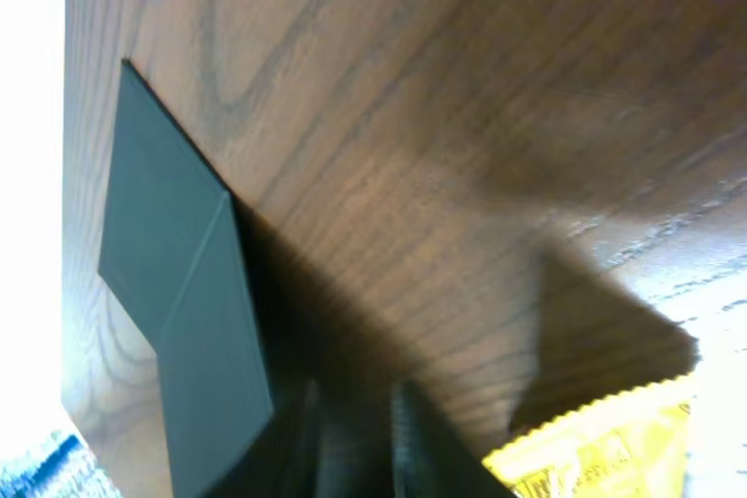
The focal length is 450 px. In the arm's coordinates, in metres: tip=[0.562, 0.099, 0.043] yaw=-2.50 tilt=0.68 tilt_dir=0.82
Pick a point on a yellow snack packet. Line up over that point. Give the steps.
Yellow snack packet: at (606, 451)
Going straight down, the gripper lands at: (463, 297)
Error right in the picture ≈ 0.045 m
Error up in the picture ≈ -0.009 m
Picture right, in the arm's axes = (cos(yaw), sin(yaw)) = (cos(-2.50), sin(-2.50)) = (-0.801, -0.598)
Picture up, in the arm's axes = (-sin(yaw), cos(yaw)) = (0.598, -0.801)
Move = error right × picture right + error up × picture up = 0.045 × (-0.801, -0.598) + (-0.009) × (0.598, -0.801) = (-0.041, -0.020) m
New position = tip + move = (0.562, 0.099) + (-0.041, -0.020) = (0.521, 0.079) m
Distance to move = √((-0.041)² + (-0.020)²) = 0.046 m
Lined up to begin with (within 0.02 m)? 0.046 ≥ 0.02, so no
